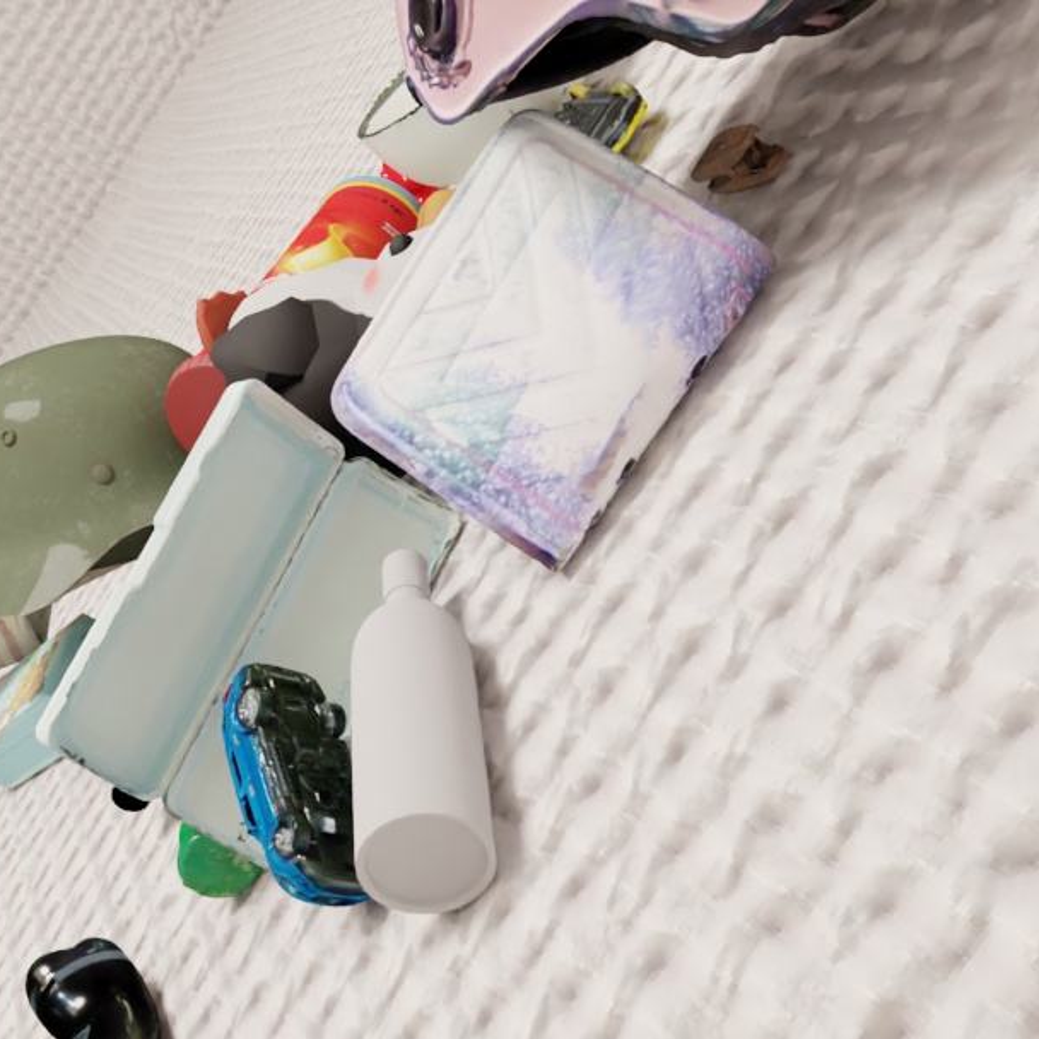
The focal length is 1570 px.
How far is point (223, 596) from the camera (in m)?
0.716
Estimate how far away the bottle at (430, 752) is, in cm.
65.0
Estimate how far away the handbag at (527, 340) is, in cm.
66.7
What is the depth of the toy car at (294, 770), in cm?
67.2
